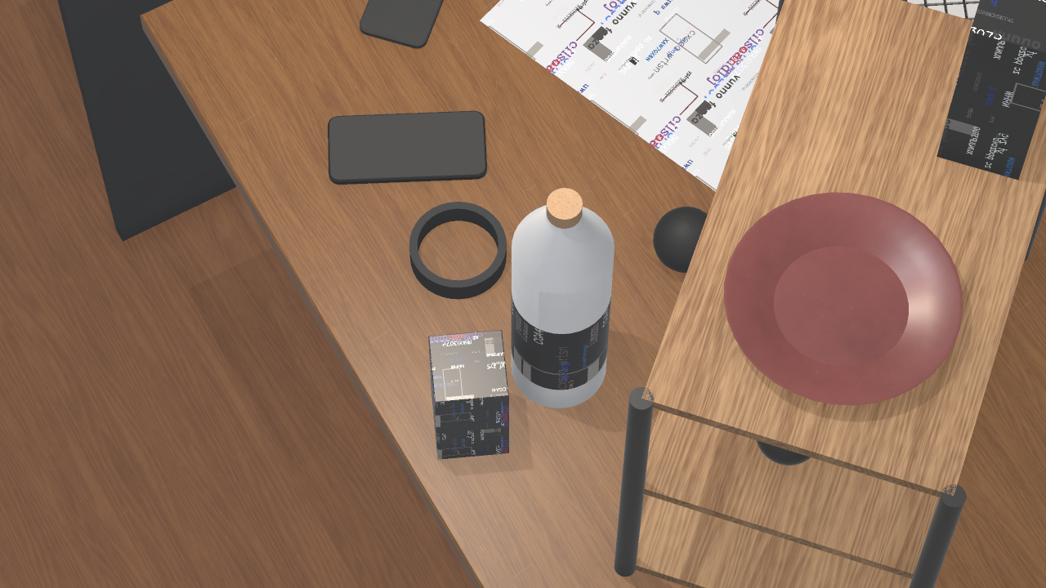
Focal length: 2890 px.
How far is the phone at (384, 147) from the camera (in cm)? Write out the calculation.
Real span ≈ 15.0 cm
Edges: (328, 150), (485, 144)
Span in the image = √((485 - 328)² + (150 - 144)²) = 157 px
Depth = focal length · real span / span in the image = 2890 · 15.0 / 157 = 276.1 cm
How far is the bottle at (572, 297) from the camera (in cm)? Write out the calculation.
Real span ≈ 8.6 cm
Edges: (512, 297), (611, 298)
Span in the image = √((611 - 512)² + (298 - 297)²) = 99 px
Depth = focal length · real span / span in the image = 2890 · 8.6 / 99 = 251.1 cm
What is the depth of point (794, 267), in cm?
231.6
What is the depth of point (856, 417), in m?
2.26
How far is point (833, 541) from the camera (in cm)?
240.0
